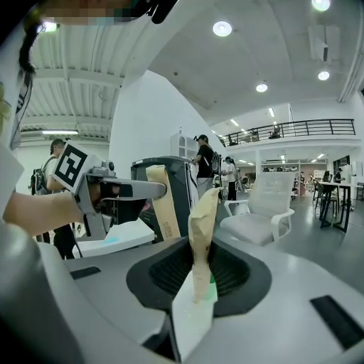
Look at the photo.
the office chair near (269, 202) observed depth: 0.8 metres.
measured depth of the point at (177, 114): 2.6 metres.
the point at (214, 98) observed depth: 4.7 metres.
